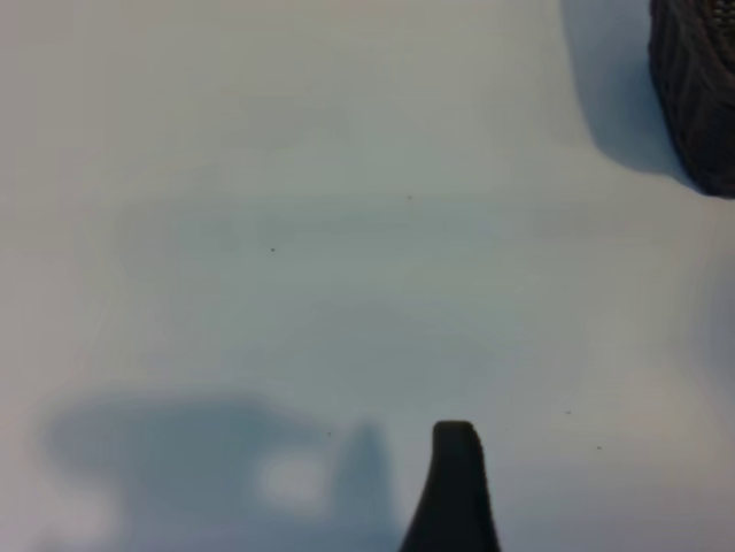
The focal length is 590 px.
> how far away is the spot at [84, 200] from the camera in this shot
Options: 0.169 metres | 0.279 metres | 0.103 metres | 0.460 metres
0.279 metres
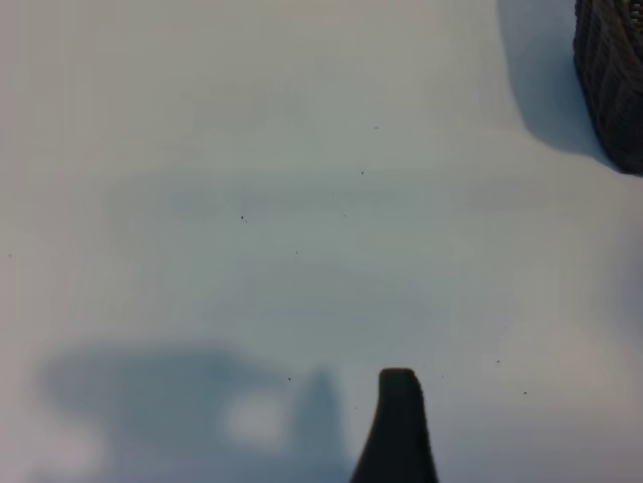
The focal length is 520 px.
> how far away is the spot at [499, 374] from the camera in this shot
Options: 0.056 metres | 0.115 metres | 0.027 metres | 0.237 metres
0.237 metres
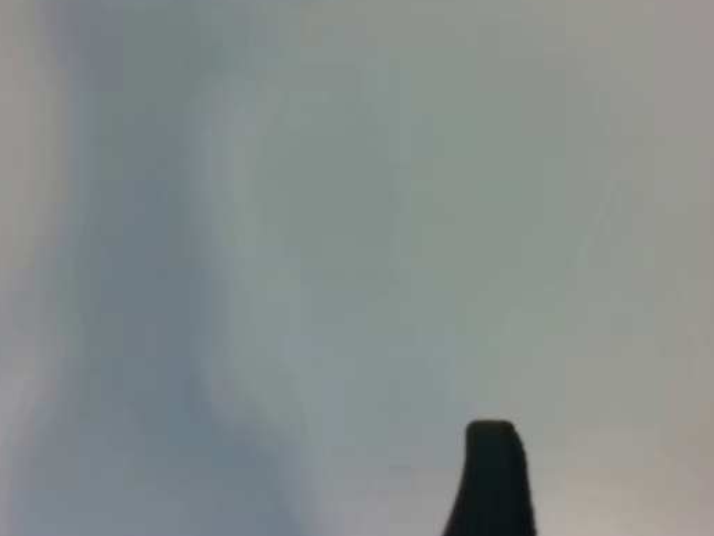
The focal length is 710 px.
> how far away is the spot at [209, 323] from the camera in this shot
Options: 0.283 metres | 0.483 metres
0.283 metres
